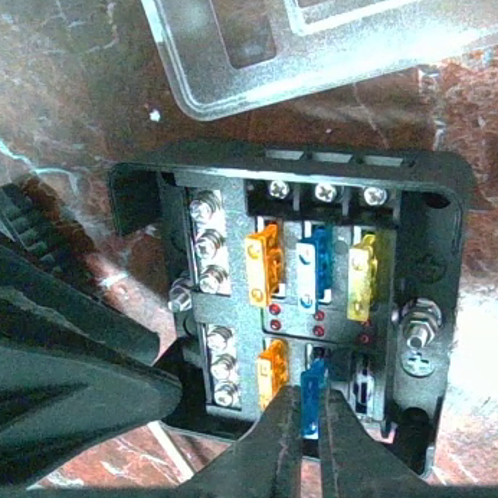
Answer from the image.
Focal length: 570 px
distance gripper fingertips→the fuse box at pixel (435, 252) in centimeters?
5.2

